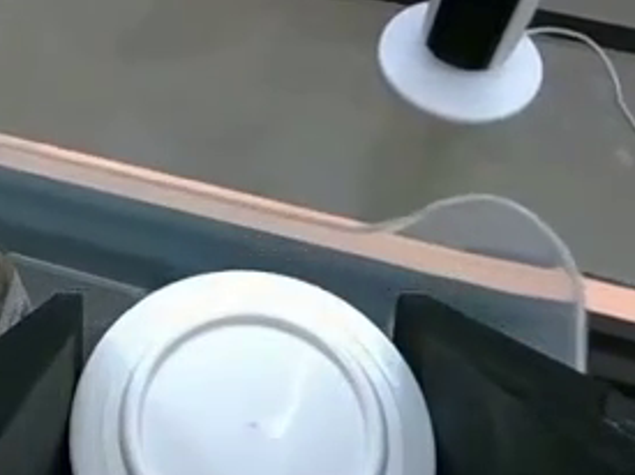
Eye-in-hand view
Give the depth of the spot at (428, 134) relative to the camera. Measure in cm.
Looks like 136.6cm.

What is the depth separation between the white-capped jar at (252, 427) and the spot at (208, 220), the farther of the two? Measure in cm.
The spot at (208, 220) is 11.9cm farther back.

What is the distance between the spot at (208, 220) and the white-capped jar at (252, 427), measured point to point? Measure in cm.
12.4cm or so.

What's the range from the camera to the spot at (462, 51)? Measure in cm.
That's 134.9cm.

Next: the spot at (252, 284) or the spot at (72, 206), which is closer to the camera?
The spot at (252, 284).

How far into the scene is the spot at (432, 293), counting from the camera? Measure in cm.
Looks like 18.4cm.

